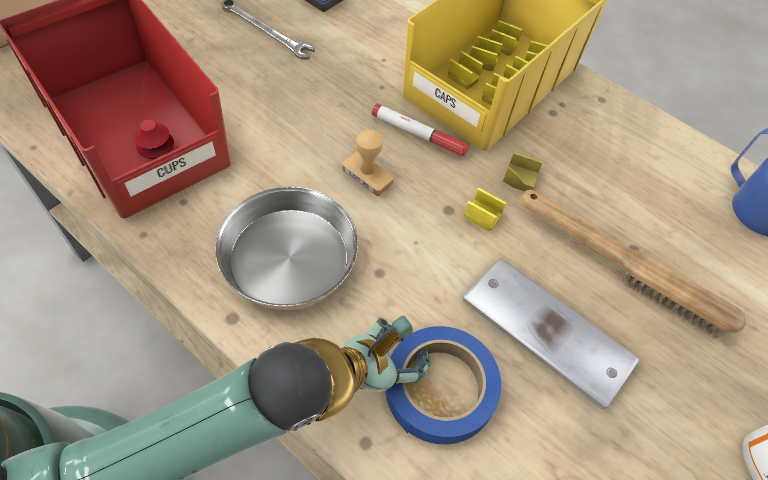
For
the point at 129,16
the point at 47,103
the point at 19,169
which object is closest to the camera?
the point at 47,103

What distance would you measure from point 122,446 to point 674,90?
2.27 metres

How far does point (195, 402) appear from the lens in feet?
1.49

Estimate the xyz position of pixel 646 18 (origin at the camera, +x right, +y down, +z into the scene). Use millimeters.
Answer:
(1047, -884, 2426)

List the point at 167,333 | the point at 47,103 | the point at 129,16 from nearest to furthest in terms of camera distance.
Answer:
1. the point at 47,103
2. the point at 129,16
3. the point at 167,333

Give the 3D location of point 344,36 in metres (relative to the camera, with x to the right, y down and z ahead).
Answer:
(-0.058, -0.299, 0.893)

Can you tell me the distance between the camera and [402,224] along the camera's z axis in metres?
0.72

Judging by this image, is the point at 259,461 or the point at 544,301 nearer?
the point at 544,301

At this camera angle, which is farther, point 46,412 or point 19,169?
point 19,169

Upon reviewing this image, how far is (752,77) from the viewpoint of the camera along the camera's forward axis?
227.1 centimetres

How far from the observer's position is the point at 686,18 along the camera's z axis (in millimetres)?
2442

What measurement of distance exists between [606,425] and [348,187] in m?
0.39

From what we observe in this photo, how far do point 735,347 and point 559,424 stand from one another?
0.23 meters

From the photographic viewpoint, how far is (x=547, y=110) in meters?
0.84

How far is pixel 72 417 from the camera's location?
1.28 m

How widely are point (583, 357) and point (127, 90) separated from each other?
2.146ft

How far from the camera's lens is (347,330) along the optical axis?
0.64 m

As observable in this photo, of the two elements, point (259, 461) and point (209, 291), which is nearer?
point (209, 291)

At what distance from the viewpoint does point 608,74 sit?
7.318 ft

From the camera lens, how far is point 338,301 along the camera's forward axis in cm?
65.8

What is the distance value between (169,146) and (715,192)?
68.9cm

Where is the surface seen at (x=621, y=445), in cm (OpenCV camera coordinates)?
(23.1, 20.0, 59.2)

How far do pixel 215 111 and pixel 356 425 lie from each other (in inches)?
14.30
